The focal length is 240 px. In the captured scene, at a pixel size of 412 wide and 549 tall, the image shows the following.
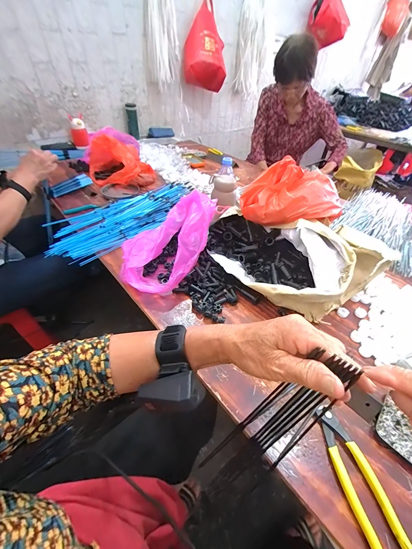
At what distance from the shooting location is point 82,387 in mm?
275

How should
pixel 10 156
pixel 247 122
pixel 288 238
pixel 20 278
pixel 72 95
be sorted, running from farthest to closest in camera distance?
pixel 247 122 → pixel 72 95 → pixel 10 156 → pixel 20 278 → pixel 288 238

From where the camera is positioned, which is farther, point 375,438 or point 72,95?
point 72,95

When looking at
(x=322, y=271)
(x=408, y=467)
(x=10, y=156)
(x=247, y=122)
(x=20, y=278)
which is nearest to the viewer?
(x=408, y=467)

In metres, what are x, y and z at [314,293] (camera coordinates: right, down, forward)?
(0.204, 0.036, 0.453)

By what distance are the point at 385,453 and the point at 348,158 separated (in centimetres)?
184.7

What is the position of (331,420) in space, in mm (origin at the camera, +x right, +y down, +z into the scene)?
(189, 221, 362)

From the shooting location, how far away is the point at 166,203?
767 millimetres

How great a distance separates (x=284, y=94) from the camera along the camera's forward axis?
1125 millimetres

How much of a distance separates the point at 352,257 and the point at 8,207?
843 millimetres

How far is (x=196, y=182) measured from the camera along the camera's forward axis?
101.2cm

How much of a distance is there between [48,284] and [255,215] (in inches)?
27.95

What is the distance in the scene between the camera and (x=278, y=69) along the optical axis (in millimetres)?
1056

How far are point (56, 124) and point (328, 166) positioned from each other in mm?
1424

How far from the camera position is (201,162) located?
3.769ft

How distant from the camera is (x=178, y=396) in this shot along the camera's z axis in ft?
0.785

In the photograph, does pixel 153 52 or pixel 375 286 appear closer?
pixel 375 286

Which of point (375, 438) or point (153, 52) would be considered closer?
point (375, 438)

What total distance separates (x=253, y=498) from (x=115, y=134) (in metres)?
1.483

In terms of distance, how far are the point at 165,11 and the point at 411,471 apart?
1.884 metres

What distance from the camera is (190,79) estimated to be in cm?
140.9

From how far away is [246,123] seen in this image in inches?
75.60

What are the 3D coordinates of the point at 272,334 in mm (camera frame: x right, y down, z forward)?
(64, 58, 233)
